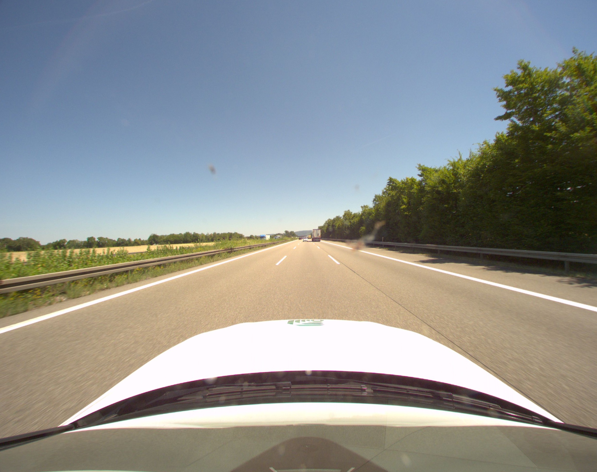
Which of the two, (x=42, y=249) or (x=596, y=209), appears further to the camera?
(x=596, y=209)

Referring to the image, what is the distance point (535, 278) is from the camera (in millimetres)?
7412

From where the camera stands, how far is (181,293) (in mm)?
6171

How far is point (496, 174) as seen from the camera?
41.6ft

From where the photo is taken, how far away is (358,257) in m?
16.1

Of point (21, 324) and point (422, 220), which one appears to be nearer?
point (21, 324)

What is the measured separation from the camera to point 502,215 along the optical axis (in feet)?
41.2

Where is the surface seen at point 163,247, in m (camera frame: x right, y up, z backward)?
(-8.07, -0.71, -12.95)

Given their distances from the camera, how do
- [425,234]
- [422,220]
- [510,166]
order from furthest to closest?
[422,220]
[425,234]
[510,166]

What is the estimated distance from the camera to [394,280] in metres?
7.61

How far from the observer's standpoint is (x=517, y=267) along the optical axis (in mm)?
9826

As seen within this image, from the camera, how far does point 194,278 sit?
8.71 m

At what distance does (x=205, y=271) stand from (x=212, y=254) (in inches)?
242

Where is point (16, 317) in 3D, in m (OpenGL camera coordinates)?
(-5.87, -1.67, -4.59)

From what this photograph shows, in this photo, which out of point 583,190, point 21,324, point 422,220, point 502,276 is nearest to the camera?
point 21,324

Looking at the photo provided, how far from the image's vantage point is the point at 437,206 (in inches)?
735

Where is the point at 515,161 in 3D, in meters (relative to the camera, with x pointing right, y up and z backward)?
(10.76, 3.65, -11.28)

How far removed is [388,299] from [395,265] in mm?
6747

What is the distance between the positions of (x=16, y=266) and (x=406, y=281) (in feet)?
37.5

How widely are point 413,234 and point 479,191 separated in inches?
430

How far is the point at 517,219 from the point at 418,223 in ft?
37.7

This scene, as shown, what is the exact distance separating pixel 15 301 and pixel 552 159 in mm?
19601

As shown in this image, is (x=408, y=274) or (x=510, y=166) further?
(x=510, y=166)
